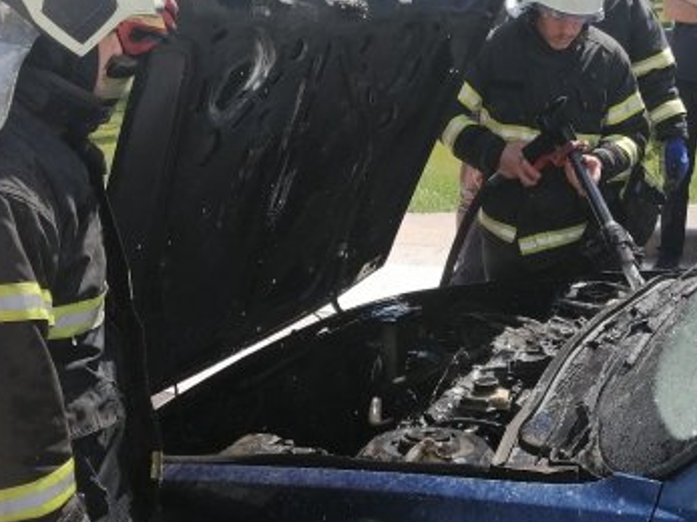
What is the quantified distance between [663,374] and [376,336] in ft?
4.23

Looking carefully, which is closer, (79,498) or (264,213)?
(79,498)

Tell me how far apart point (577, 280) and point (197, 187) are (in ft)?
4.71

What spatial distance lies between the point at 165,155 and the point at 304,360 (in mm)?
918

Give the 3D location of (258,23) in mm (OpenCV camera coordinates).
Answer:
(-197, -523, 2510)

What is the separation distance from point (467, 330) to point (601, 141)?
35.7 inches

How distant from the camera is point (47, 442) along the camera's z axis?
5.90 feet

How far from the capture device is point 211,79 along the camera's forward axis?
247cm

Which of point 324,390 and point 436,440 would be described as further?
point 324,390

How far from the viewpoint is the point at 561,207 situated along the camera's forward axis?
12.6 feet

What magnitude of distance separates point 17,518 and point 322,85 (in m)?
1.47

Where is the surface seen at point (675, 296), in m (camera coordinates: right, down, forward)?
(0.80, 0.09, 2.77)

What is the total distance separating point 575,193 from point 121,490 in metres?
2.15

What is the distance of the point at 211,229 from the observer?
2.83m

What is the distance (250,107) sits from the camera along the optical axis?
267cm

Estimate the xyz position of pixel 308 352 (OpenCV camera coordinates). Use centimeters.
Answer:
(-11, 25, 322)

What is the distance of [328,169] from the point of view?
10.6 feet

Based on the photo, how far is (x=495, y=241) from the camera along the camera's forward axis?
4037 mm

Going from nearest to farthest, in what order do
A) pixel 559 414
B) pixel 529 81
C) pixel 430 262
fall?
pixel 559 414
pixel 529 81
pixel 430 262

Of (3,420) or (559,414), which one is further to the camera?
(559,414)

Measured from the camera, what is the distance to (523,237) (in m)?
3.88

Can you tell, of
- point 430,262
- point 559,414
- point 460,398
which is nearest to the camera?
point 559,414

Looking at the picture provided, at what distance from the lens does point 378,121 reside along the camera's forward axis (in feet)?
10.7
